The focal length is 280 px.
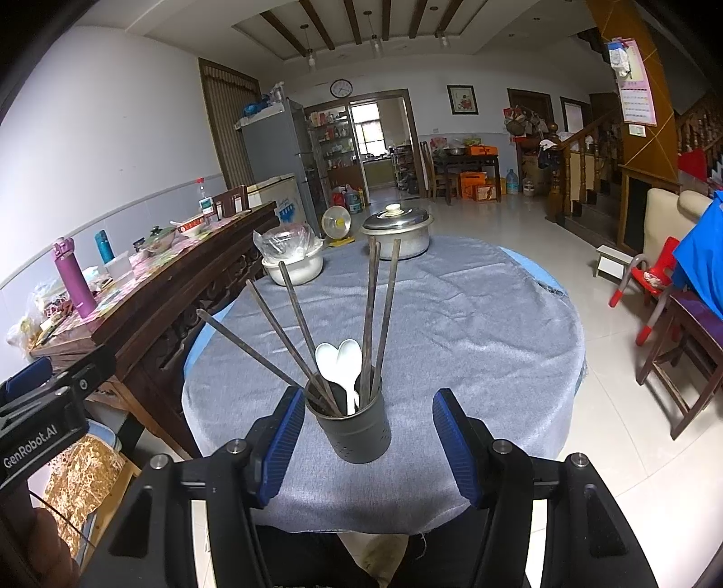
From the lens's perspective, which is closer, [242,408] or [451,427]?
[451,427]

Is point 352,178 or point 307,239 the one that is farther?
point 352,178

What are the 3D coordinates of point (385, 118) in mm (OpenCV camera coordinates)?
(331, -3529, 3966)

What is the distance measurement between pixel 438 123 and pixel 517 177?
1702 mm

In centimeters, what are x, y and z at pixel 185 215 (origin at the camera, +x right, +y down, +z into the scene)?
(-141.5, -80.8, 172.2)

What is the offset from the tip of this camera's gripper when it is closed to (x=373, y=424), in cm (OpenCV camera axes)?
(0.5, 6.8, 13.3)

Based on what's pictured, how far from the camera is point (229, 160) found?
2333 millimetres

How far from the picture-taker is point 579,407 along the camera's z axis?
0.827 m

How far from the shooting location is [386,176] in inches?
186.22

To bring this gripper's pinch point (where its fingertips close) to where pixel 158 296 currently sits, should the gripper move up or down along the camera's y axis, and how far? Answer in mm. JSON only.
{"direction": "up", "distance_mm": 87}

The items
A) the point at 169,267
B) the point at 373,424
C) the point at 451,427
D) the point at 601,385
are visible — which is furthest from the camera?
the point at 601,385

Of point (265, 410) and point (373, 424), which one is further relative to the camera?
point (265, 410)

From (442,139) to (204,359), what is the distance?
4906mm

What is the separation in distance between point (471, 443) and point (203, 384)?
530 mm

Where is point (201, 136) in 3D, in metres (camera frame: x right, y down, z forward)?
(-1.536, -1.700, 1.834)

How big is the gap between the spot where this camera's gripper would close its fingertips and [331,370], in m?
0.164

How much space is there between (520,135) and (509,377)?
533.9 cm

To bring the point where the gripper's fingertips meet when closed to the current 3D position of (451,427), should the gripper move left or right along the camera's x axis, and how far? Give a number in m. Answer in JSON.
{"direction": "right", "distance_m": 0.029}

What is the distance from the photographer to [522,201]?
3.584 m

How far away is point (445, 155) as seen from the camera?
3.615 meters

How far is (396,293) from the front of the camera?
0.608 meters

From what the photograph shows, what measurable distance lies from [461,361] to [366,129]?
200.75 inches

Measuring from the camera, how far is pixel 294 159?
2677 mm

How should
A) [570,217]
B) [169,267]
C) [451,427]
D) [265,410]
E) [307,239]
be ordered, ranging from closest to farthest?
[451,427] < [265,410] < [169,267] < [307,239] < [570,217]

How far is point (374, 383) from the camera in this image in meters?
0.271

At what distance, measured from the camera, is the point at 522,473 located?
0.199 feet

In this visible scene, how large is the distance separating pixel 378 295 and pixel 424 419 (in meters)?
0.342
